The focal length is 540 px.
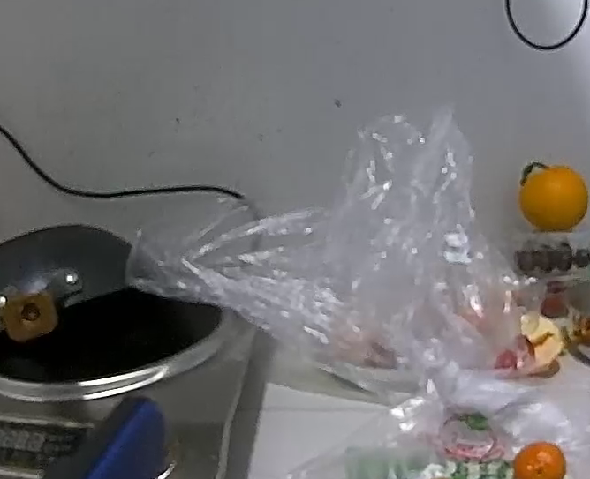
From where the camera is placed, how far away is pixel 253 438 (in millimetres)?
471

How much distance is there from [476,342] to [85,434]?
350mm

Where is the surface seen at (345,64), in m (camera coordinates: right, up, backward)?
(0.066, 0.245, -0.730)

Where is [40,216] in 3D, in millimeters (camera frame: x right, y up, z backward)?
(-391, 36, -761)

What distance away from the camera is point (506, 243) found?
0.717 metres

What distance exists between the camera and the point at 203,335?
0.480m

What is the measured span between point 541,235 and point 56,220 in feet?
2.298

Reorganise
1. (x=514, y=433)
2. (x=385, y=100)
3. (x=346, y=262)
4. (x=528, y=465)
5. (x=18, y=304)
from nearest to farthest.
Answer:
(x=18, y=304)
(x=528, y=465)
(x=514, y=433)
(x=346, y=262)
(x=385, y=100)

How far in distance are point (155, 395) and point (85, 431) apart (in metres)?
0.065

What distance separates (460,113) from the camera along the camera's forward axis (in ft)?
2.442

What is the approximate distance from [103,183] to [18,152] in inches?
6.06

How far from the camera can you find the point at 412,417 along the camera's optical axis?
0.396m

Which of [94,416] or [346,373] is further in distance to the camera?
[346,373]

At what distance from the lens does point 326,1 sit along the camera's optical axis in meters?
0.712

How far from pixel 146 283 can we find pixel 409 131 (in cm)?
31.8

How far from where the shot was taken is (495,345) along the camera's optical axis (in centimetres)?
50.0

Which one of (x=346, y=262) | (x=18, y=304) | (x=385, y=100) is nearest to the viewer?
(x=18, y=304)

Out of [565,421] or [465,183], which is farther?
[465,183]

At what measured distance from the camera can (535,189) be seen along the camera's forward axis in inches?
26.06

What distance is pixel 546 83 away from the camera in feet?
2.414

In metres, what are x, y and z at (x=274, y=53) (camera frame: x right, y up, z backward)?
(-0.034, 0.259, -0.726)

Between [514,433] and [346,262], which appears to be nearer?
[514,433]

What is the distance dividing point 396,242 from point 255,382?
0.229 m
